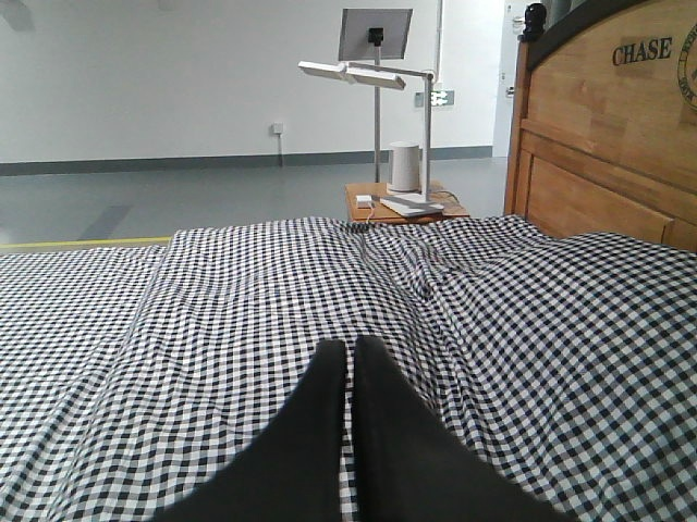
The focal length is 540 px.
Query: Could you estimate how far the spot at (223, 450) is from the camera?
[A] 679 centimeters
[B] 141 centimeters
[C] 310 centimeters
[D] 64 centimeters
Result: [D]
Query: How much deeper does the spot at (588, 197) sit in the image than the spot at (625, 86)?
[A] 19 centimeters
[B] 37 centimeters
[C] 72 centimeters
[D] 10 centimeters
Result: [A]
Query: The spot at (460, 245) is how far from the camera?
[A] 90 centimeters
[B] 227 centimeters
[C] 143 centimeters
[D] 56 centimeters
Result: [C]
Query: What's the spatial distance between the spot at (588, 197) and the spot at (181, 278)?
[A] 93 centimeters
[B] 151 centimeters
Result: [A]
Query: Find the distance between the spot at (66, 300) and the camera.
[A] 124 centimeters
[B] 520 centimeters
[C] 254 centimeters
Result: [A]
